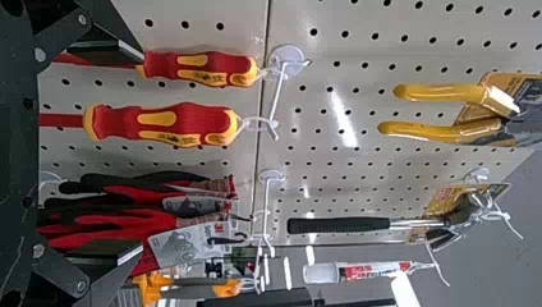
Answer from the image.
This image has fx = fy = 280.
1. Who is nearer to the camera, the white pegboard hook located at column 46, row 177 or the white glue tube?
The white pegboard hook.
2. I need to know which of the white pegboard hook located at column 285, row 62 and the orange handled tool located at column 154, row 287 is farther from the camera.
The orange handled tool.
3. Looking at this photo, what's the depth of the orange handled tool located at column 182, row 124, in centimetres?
18.2 cm.
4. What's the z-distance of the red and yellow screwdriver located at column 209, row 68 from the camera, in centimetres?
22.8 cm.
